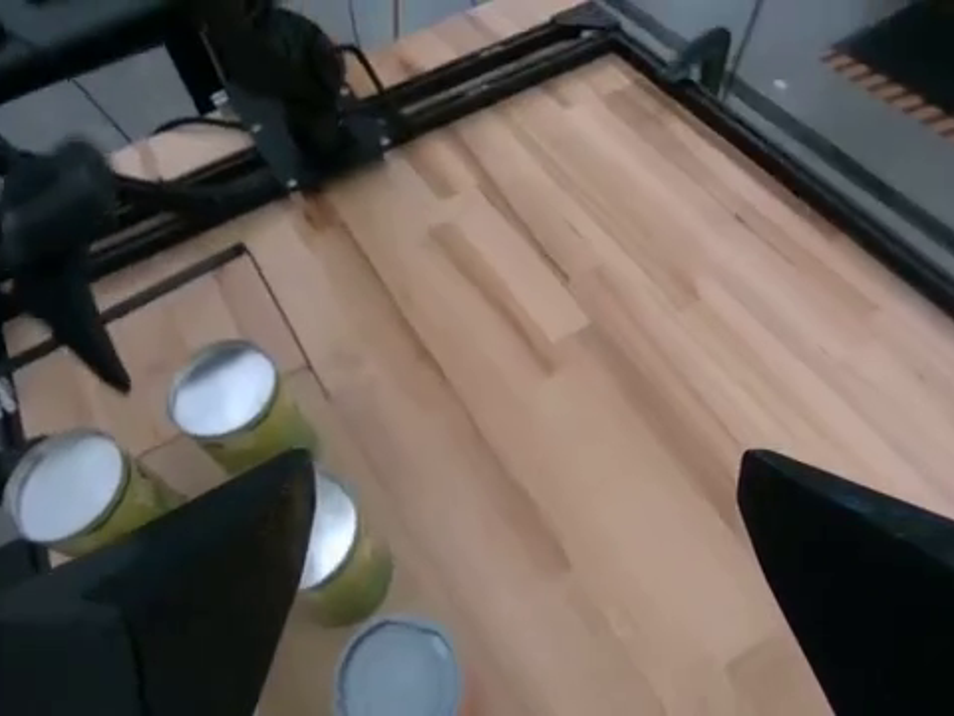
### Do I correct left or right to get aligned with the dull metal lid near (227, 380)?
left

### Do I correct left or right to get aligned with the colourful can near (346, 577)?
left

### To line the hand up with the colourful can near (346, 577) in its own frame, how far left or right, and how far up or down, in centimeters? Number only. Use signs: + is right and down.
(-7.9, 17.1)

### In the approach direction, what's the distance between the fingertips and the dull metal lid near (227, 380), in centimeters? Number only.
26.9

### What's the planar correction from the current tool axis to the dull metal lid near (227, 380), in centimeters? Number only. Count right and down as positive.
(-16.4, 9.4)

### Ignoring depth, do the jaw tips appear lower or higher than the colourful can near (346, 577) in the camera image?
higher

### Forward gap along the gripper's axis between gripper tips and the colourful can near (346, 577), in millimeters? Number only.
183

